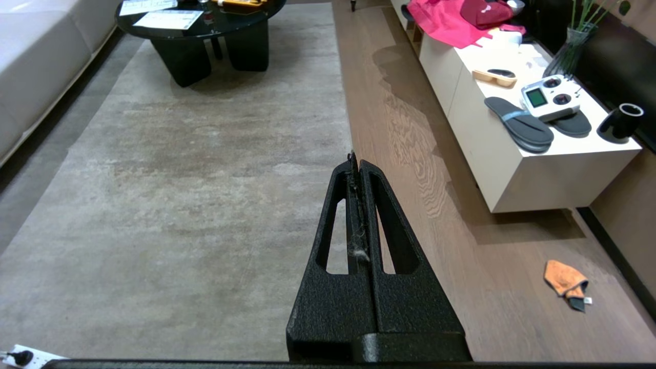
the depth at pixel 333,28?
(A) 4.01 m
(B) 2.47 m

B

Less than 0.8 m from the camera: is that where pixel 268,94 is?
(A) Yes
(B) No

B

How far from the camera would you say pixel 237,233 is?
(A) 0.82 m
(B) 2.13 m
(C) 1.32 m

C

